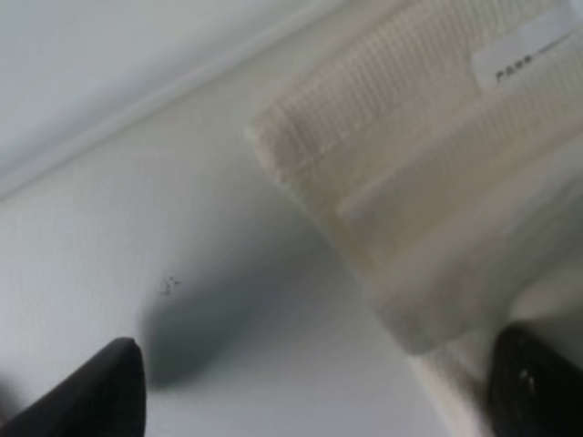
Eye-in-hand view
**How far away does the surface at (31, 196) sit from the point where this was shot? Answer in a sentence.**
The distance from the camera to the surface at (31, 196) is 4.5 inches.

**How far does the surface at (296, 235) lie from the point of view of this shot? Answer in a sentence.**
In camera coordinates, the surface at (296, 235) has a depth of 4.4 inches.

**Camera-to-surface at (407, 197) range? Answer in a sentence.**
Looking through the camera, the surface at (407, 197) is about 4.1 inches away.

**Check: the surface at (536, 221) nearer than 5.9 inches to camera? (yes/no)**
yes

